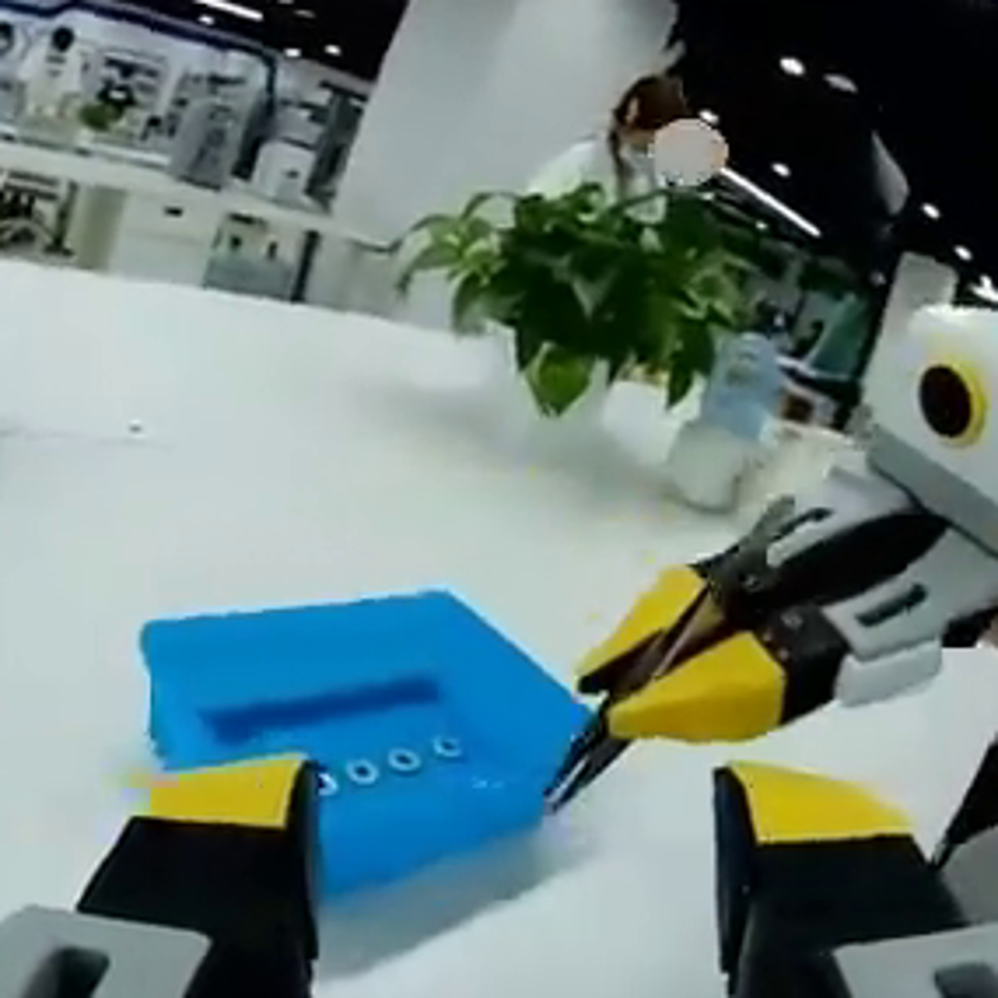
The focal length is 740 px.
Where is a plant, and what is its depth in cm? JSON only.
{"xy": [607, 285], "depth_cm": 70.2}
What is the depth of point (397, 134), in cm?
335.7
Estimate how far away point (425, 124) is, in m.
3.22
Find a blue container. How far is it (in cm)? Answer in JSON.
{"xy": [435, 726], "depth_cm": 33.4}
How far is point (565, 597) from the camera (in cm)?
52.0
